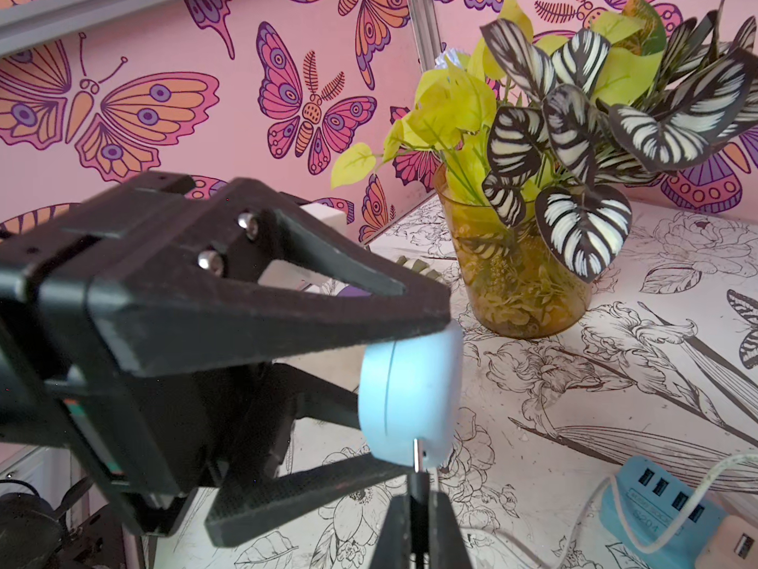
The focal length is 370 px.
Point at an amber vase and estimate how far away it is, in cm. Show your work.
Location: (527, 295)
Edge pixels: (438, 169), (556, 333)
Apparent size = √((556 − 438)² + (333 − 169)²) = 202 px
Actual size ≈ 20.7 cm
Distance = focal length × actual size ÷ apparent size = 370 × 20.7 ÷ 202 = 37.9 cm
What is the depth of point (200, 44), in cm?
49.0
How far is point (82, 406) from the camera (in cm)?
8.9
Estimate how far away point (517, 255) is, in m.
0.36
